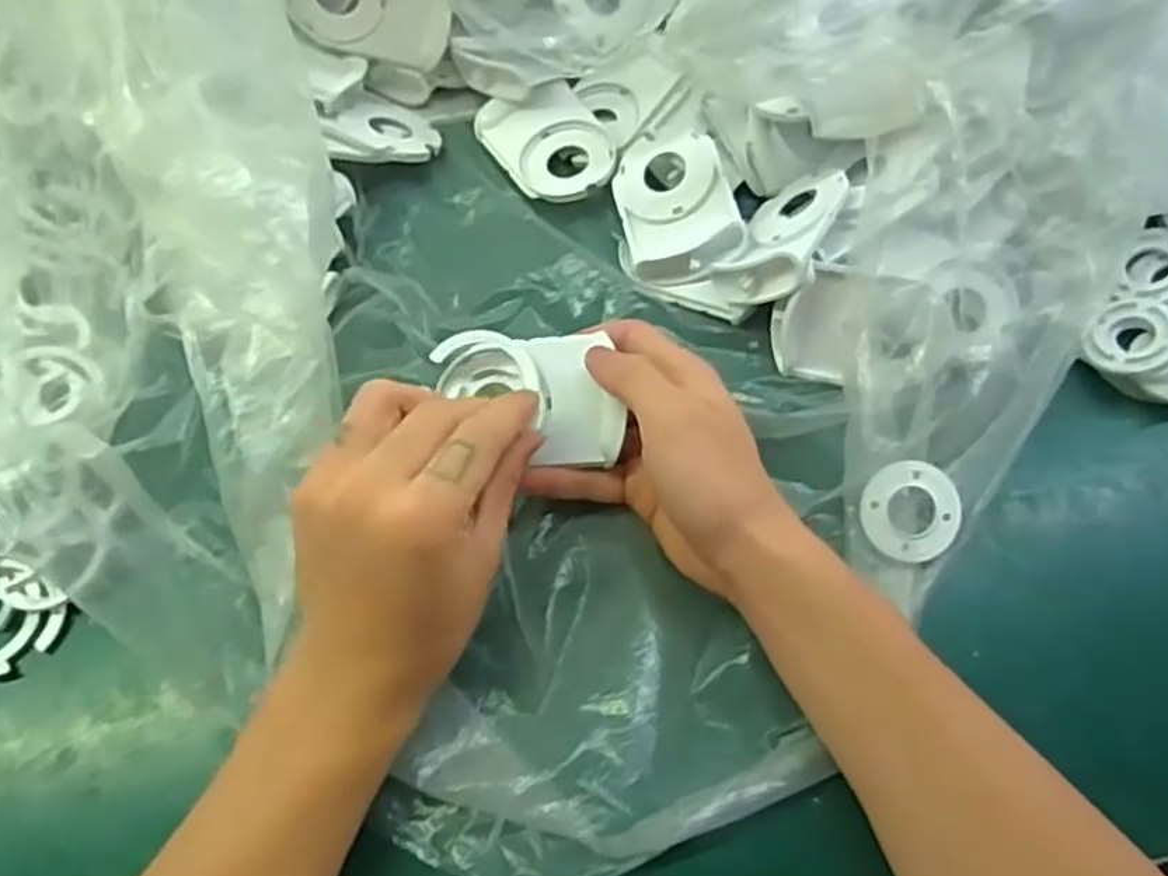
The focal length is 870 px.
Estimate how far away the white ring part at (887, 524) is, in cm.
38.4
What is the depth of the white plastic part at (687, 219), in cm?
44.8
